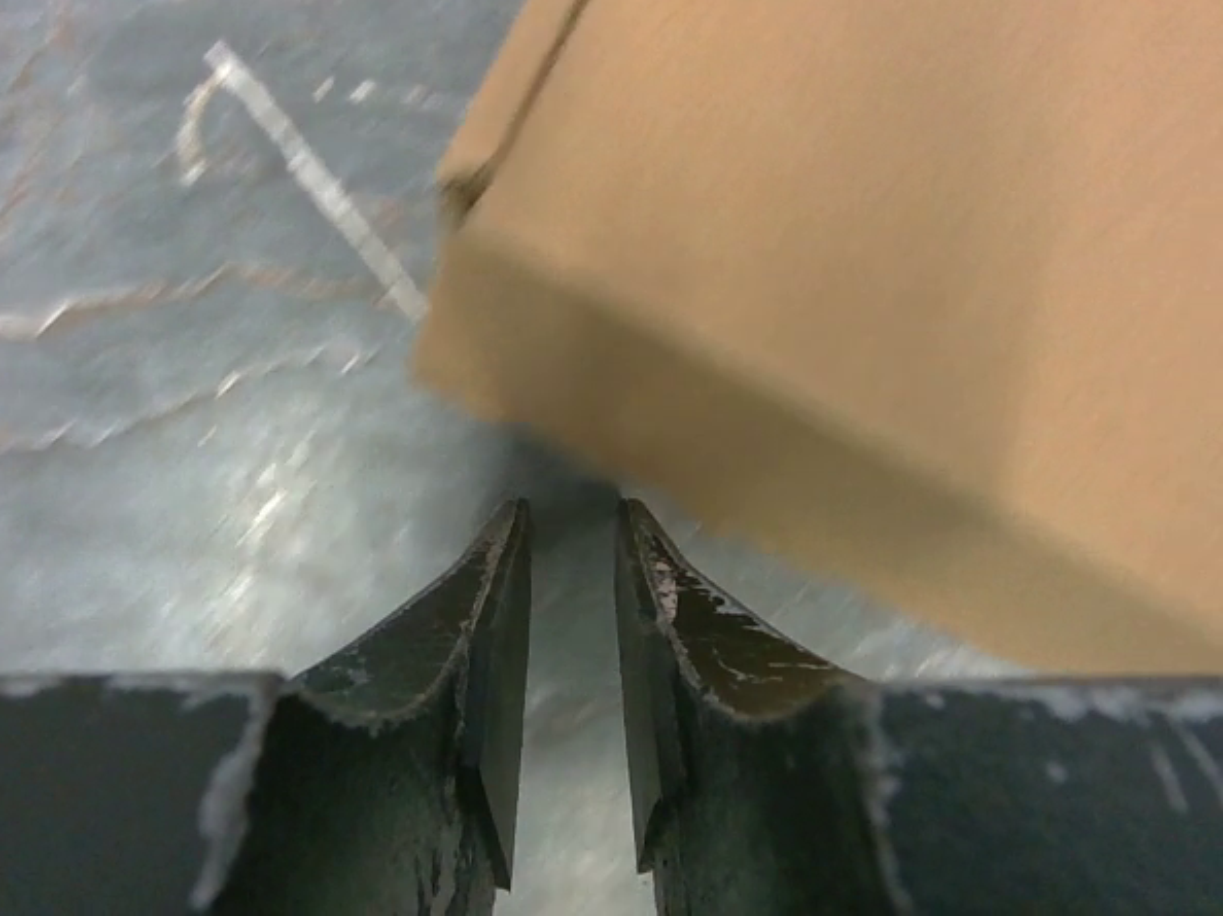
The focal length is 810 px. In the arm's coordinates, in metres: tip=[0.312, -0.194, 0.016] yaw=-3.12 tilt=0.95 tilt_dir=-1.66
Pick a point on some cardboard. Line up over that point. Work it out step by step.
Cardboard: at (836, 221)
Spot straight below the gripper: (561, 523)
Gap right in the picture ≈ 0.027 m
Gap up in the picture ≈ 0.040 m
Picture right, in the arm's axes = (cos(yaw), sin(yaw)) = (cos(-3.12), sin(-3.12)) = (-1.000, -0.022)
Picture up, in the arm's axes = (-sin(yaw), cos(yaw)) = (0.022, -1.000)
Move = gap right × picture right + gap up × picture up = 0.027 × (-1.000, -0.022) + 0.040 × (0.022, -1.000) = (-0.026, -0.041) m
New position = tip + move = (0.312, -0.194) + (-0.026, -0.041) = (0.286, -0.235) m
Distance to move = √((-0.026)² + (-0.041)²) = 0.049 m
Lined up already (within 0.02 m)? 0.049 ≥ 0.02, so no
